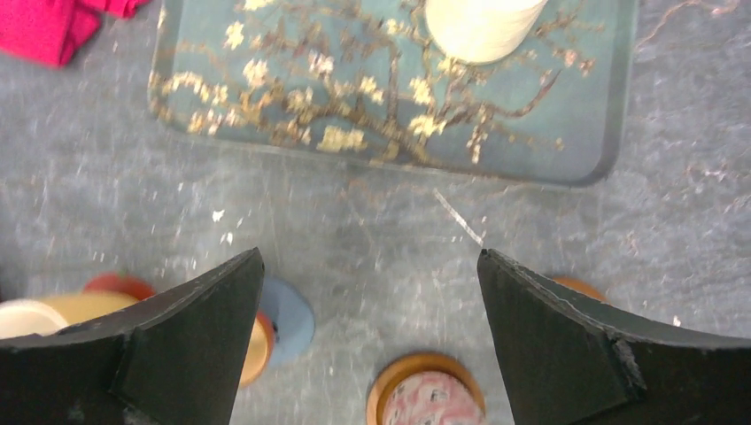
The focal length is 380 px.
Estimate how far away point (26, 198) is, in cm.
36.8
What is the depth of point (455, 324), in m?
0.363
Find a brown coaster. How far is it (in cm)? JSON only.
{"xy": [421, 362], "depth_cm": 34.9}
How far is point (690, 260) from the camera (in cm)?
36.6
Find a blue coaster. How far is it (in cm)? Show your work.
Location: (285, 307)
Edge pixels: (282, 280), (293, 358)
Size in pixels = √((293 − 282)² + (358 − 280)²) = 79 px
True size ≈ 7.4 cm
Distance from the camera = focal length × true size / size in pixels = 380 × 7.4 / 79 = 35.6 cm
